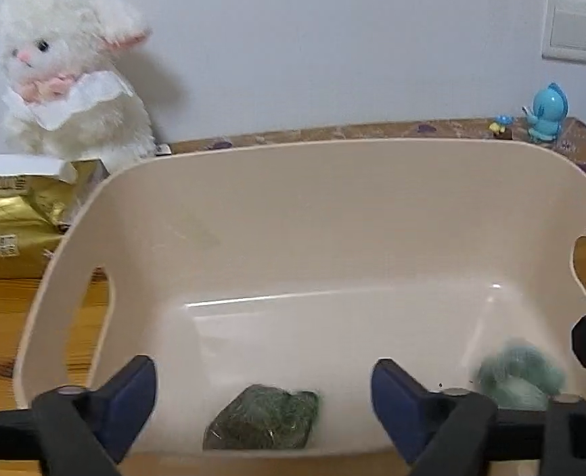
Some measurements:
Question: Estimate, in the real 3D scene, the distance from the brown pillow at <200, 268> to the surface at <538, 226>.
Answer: Not in this picture

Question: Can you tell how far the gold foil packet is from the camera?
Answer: 37.8 cm

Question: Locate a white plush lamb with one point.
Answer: <74, 88>

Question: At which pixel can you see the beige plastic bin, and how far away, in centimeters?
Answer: <333, 183>, 32.5 cm

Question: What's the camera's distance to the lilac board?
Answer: Not found

